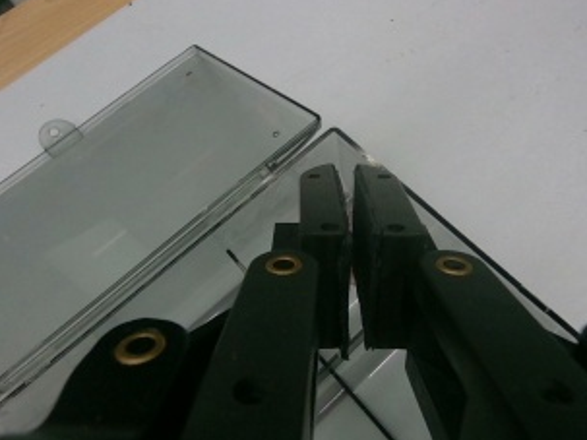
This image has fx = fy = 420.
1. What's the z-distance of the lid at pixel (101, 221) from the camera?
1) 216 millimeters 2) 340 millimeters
1)
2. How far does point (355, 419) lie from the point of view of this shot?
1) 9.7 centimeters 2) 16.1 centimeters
2)
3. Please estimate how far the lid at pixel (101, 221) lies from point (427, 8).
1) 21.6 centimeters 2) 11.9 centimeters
1)
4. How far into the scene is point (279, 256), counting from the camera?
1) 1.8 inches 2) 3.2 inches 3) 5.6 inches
2)
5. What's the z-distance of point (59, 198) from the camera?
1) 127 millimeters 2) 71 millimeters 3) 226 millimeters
3)
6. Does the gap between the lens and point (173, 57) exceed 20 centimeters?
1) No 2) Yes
2)
